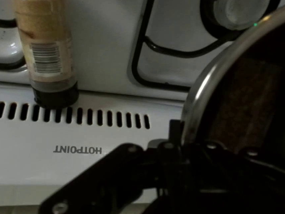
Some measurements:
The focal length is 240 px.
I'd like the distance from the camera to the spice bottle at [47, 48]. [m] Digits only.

0.201

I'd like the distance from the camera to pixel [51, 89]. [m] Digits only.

0.225

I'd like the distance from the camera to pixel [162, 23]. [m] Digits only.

0.278

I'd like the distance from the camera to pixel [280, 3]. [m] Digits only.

0.292

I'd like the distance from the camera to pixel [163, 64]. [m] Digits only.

0.297

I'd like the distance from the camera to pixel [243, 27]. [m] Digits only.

0.297

